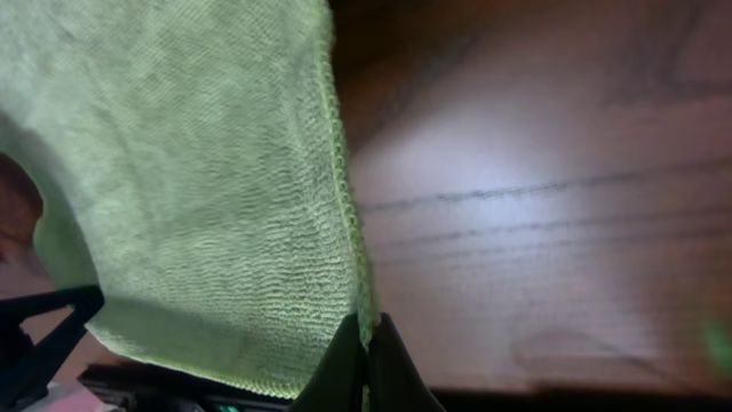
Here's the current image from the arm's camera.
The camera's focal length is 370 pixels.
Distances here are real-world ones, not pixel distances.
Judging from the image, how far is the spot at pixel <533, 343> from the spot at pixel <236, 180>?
about 0.166 m

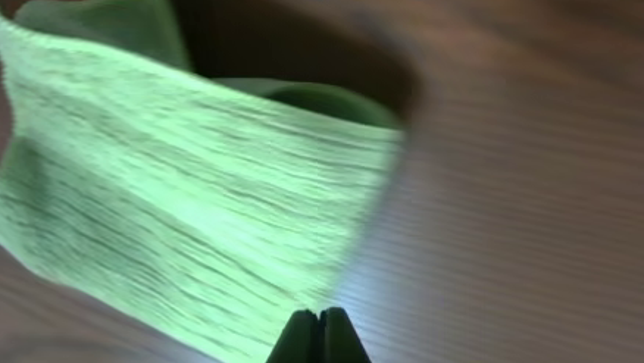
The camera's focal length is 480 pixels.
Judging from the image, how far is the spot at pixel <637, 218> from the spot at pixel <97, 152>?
about 0.218 m

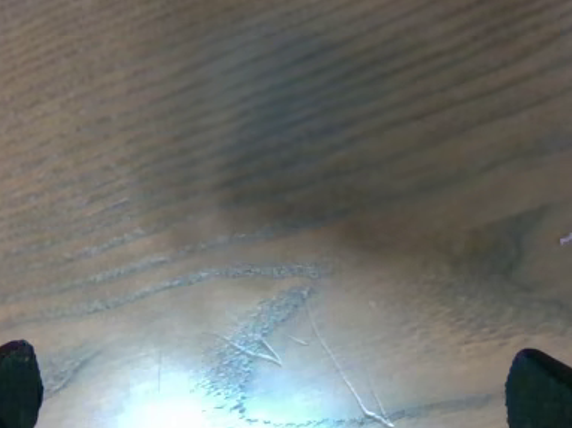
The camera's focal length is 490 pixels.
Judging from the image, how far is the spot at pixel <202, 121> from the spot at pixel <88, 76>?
about 0.045 m

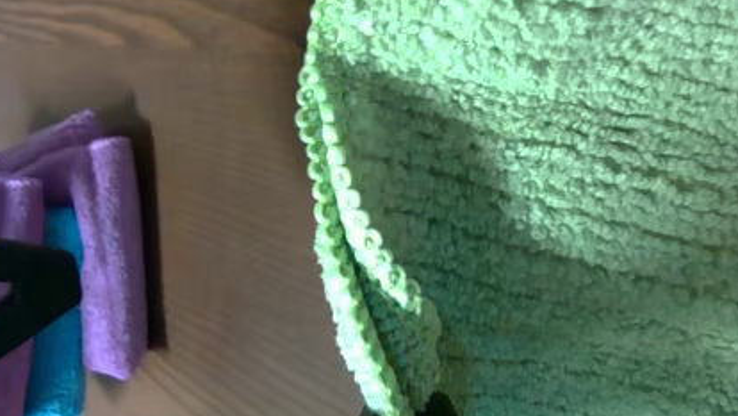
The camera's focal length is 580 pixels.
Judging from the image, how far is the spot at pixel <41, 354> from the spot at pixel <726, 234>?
about 0.303 m

